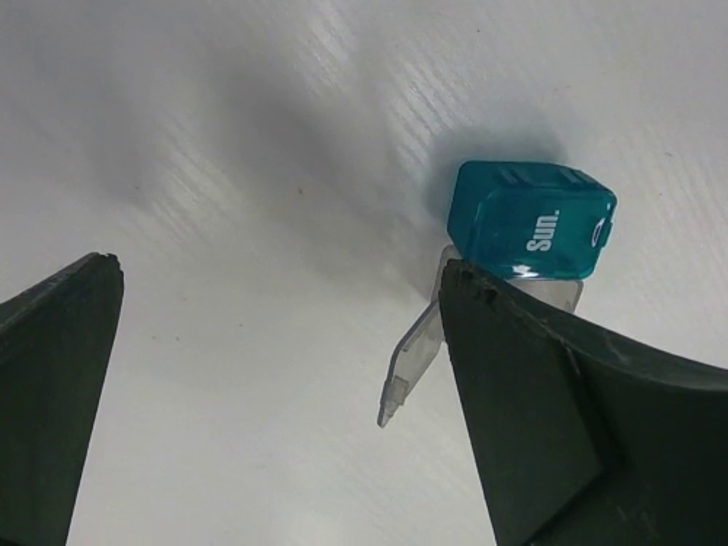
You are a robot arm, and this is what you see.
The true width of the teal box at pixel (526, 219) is 4 cm.
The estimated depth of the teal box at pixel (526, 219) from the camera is 15 cm.
